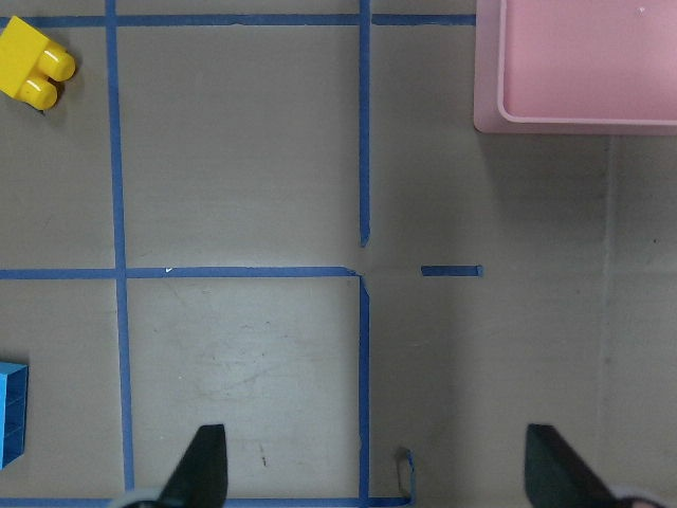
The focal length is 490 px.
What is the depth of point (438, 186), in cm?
47.7
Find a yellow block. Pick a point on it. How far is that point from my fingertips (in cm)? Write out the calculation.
Where the fingertips would meet: pixel (379, 432), depth ~ 16.0 cm
Yellow block: pixel (34, 64), depth ~ 43.8 cm
Ahead = object depth - fingertip depth = 43.8 - 16.0 = 27.8 cm
Right of the fingertips ~ -28.8 cm
Down from the fingertips ~ -23.0 cm
Straight-line distance = sqrt(ahead**2 + right**2 + down**2) = sqrt(27.8**2 + (-28.8)**2 + (-23.0)**2) = 46.2 cm
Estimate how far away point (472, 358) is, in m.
0.492
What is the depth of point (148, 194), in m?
0.478
